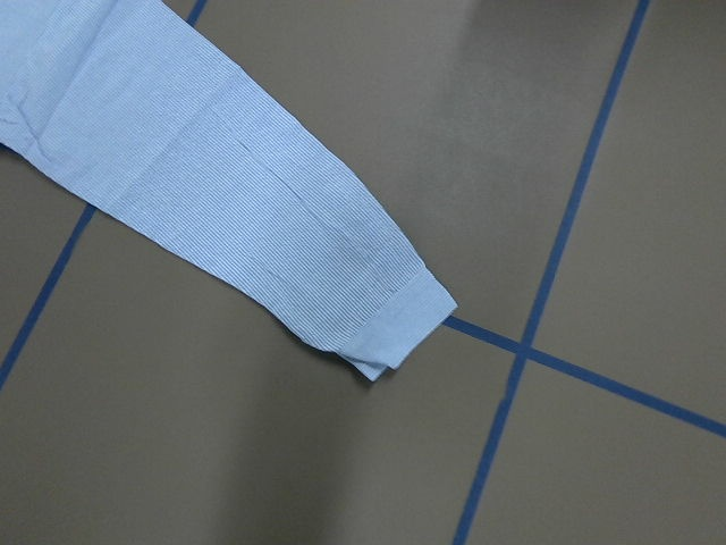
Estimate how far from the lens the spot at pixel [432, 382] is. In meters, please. 0.441 meters
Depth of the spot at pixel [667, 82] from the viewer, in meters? 0.490 meters
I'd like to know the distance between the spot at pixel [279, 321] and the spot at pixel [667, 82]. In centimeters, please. 42.1 centimeters
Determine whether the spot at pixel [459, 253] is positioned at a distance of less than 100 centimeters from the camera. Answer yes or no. yes
